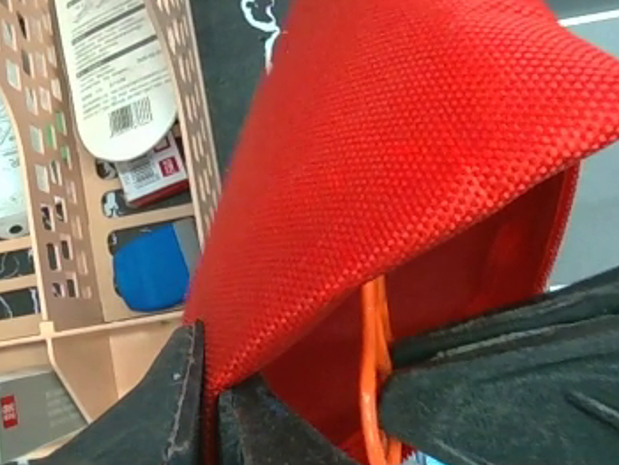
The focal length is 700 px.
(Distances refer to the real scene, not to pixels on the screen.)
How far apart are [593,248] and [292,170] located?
31.5 centimetres

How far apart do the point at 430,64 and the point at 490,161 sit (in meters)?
0.022

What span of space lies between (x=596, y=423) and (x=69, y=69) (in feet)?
1.135

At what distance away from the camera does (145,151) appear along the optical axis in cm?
36.0

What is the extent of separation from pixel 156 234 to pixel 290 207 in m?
0.275

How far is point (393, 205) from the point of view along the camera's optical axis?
0.098 meters

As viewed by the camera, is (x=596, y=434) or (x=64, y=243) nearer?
(x=596, y=434)

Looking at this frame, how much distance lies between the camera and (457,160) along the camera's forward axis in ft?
0.307

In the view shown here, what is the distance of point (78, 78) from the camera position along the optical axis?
38.4 cm

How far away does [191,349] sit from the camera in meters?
0.121

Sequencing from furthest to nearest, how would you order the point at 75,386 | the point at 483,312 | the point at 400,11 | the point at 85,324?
the point at 85,324, the point at 75,386, the point at 483,312, the point at 400,11

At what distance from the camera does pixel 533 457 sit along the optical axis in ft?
0.436

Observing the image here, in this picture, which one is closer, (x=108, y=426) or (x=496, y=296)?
(x=108, y=426)

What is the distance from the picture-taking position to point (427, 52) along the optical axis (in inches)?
4.17

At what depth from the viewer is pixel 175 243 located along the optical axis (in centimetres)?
37.6

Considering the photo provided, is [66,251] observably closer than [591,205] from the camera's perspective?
Yes

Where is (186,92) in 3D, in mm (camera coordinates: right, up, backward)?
(-62, 71, -349)

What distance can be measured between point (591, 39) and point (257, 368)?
0.360 meters

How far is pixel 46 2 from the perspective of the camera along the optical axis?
401 mm

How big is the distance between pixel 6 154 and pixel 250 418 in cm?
34.3

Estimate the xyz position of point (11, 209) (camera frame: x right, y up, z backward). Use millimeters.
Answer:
(-173, 14, -385)

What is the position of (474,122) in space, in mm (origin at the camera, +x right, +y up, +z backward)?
(21, 14, -94)

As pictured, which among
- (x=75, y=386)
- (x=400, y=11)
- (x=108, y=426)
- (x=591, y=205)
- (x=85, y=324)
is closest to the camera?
(x=108, y=426)
